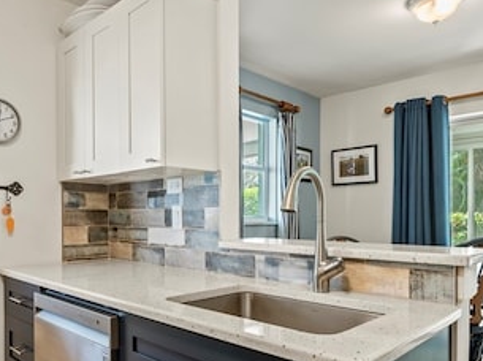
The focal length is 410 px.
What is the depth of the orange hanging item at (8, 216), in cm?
223.2
